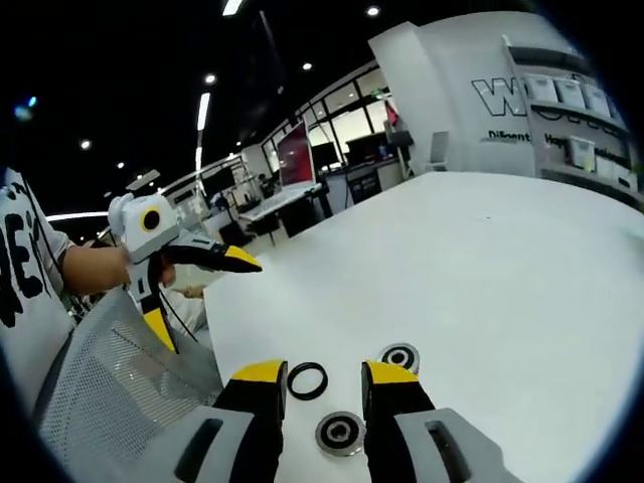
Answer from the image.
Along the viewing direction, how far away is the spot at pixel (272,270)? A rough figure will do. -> 495 mm.
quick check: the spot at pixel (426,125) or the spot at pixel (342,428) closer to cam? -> The spot at pixel (342,428).
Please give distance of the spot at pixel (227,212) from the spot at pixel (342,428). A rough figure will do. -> 3896 mm.
